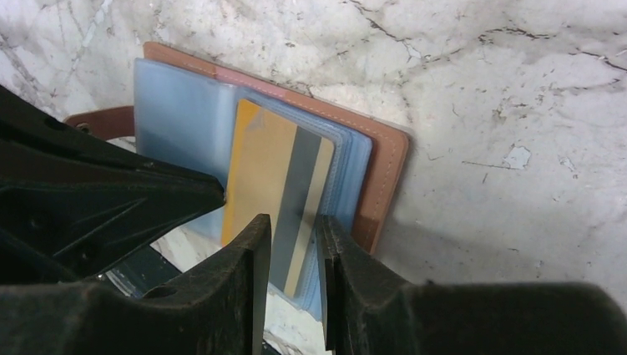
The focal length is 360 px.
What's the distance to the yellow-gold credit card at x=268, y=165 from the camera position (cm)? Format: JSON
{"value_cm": 16.5}
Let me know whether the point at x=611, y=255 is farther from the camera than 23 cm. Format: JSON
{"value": false}
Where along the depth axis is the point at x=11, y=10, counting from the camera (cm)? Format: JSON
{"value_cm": 29.8}
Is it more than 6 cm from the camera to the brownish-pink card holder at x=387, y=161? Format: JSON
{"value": true}
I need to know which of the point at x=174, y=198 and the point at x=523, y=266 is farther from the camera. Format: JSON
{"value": "point at x=174, y=198"}
